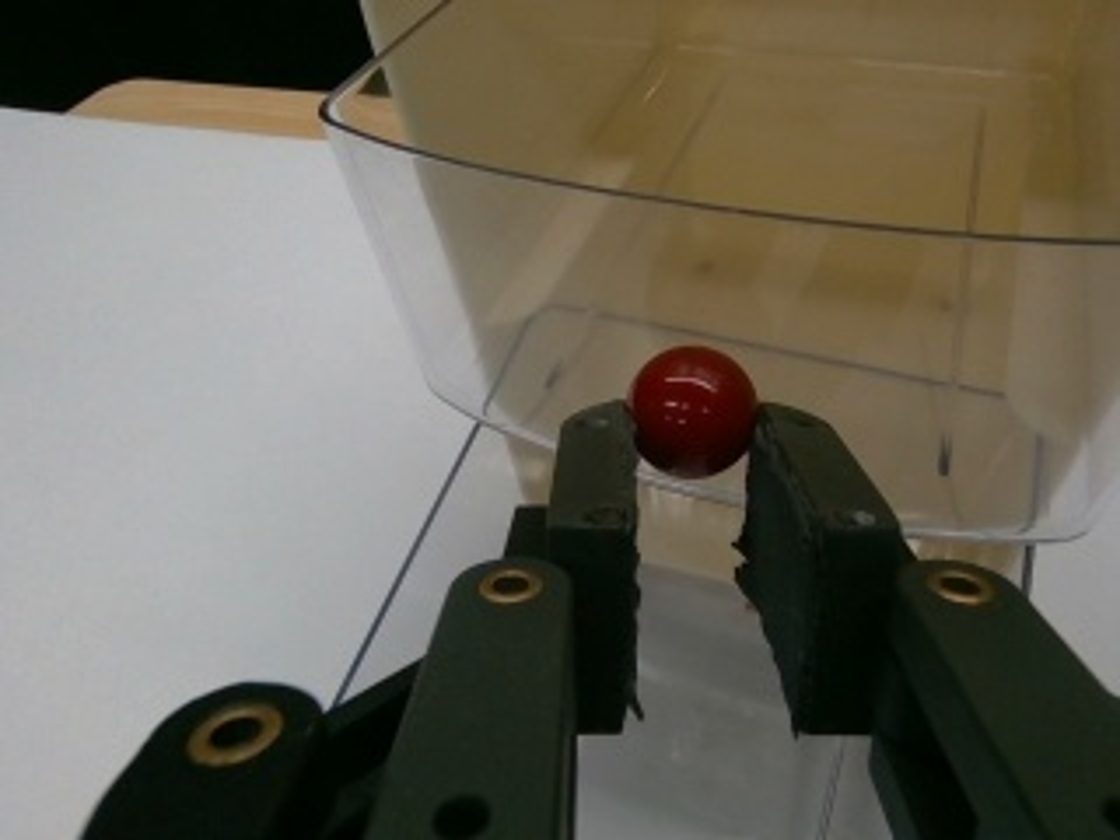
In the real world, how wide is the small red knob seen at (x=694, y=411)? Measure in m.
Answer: 0.017 metres
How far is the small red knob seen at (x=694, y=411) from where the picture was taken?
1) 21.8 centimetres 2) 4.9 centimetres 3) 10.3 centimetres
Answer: 3
